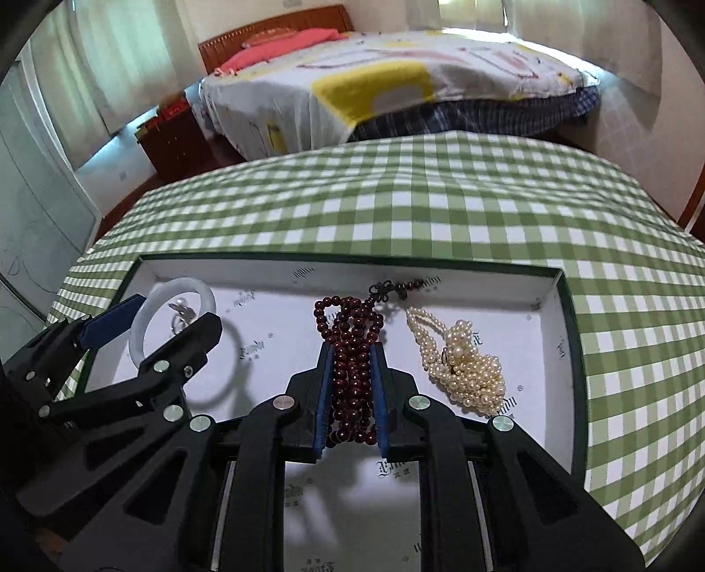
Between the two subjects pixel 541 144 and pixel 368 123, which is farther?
pixel 368 123

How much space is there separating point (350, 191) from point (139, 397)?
210 mm

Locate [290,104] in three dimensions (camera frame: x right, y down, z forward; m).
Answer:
(-0.106, -0.305, 0.381)

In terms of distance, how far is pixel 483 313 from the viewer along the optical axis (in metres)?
0.146

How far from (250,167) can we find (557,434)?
0.450m

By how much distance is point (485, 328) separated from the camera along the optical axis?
141mm

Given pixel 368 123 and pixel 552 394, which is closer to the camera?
pixel 552 394

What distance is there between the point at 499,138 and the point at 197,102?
223.4cm

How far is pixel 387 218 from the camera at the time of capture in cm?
19.7

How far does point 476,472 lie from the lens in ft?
0.193

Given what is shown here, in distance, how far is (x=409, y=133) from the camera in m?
0.421

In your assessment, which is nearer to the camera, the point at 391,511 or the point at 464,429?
the point at 464,429

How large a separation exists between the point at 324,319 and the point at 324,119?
1.053 feet

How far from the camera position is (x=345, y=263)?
0.489 ft

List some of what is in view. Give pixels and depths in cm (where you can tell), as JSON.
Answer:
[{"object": "small silver ring", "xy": [182, 310]}, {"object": "tray", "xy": [568, 316], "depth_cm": 10.4}, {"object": "green checked cloth", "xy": [441, 199], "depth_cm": 19.6}]

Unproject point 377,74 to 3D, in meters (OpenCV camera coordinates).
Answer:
(0.039, -0.333, 0.335)

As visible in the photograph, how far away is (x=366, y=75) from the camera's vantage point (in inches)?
13.05

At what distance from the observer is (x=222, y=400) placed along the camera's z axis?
0.470 ft
